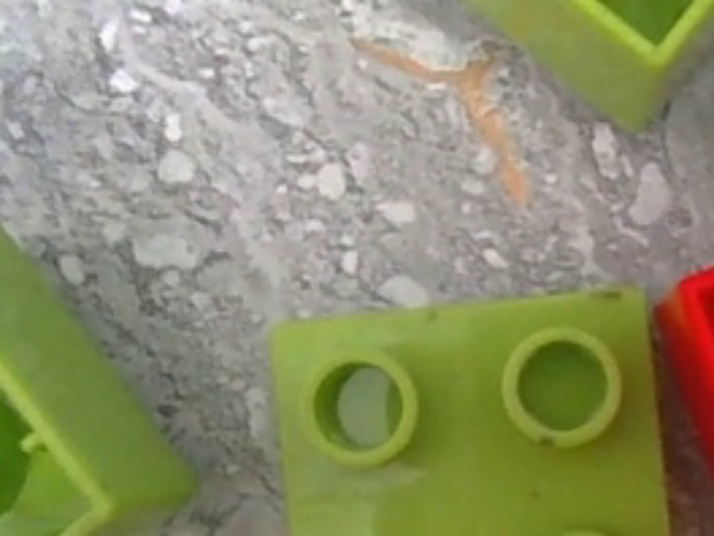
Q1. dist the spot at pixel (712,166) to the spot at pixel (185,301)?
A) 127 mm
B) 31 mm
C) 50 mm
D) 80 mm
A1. C)

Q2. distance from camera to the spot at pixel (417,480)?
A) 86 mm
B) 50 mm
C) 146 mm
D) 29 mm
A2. A)

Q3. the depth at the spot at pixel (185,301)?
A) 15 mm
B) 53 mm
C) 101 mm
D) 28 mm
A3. C)

